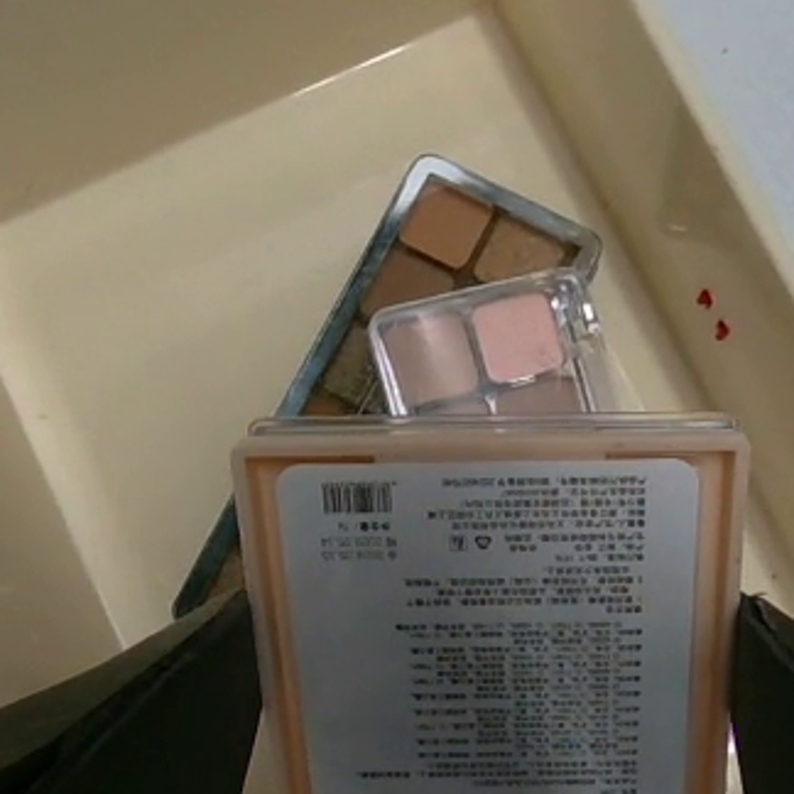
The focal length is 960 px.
Is the pale wooden box at (562, 57) further than 0.01 m from the axis the gripper points along?
yep
Assuming the pale wooden box at (562, 57) stays put, should the square compact at (493, 621) be carried down or up in the picture to reach it?
up
Thinking about the square compact at (493, 621), would the pale wooden box at (562, 57) need to go farther away from the camera or closer to the camera to end up in the same spot?
closer
